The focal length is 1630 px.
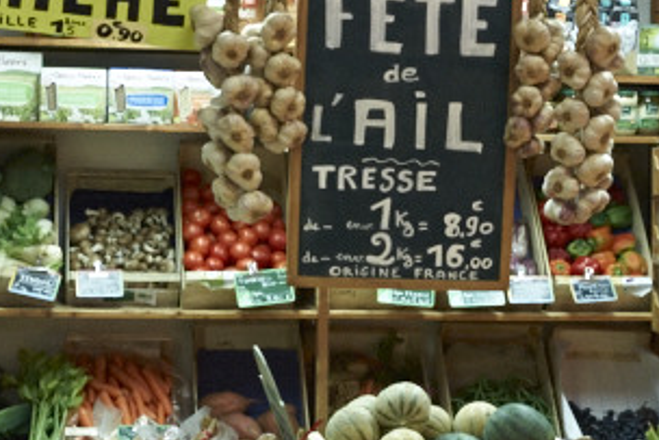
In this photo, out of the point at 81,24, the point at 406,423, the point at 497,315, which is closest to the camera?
the point at 81,24

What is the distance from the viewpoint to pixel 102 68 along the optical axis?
6.97 meters

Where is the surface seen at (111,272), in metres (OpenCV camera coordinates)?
(-0.87, 0.21, 6.63)

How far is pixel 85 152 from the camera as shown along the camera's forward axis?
7.17m

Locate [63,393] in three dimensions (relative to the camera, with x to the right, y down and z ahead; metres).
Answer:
(-1.06, 0.70, 6.64)

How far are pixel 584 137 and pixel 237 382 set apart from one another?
144 inches

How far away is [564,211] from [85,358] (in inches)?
145

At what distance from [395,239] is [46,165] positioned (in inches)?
140

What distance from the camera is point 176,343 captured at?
718 cm

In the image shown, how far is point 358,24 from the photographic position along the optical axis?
360 cm

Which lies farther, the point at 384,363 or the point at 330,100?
the point at 384,363

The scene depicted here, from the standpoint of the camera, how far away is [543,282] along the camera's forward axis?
6610 millimetres

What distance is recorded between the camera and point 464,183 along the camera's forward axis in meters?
3.65

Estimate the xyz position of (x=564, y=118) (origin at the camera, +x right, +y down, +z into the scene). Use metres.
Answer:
(0.52, -0.23, 3.57)

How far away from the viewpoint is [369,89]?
362 centimetres

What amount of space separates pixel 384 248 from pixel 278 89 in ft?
1.41

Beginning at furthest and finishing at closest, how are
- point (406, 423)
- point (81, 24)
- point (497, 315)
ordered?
point (497, 315) > point (406, 423) > point (81, 24)

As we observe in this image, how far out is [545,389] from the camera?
686 centimetres

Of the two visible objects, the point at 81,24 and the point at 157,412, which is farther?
the point at 157,412

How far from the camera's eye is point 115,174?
706 centimetres

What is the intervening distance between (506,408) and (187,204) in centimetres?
290

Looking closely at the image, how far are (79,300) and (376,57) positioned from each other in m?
3.36
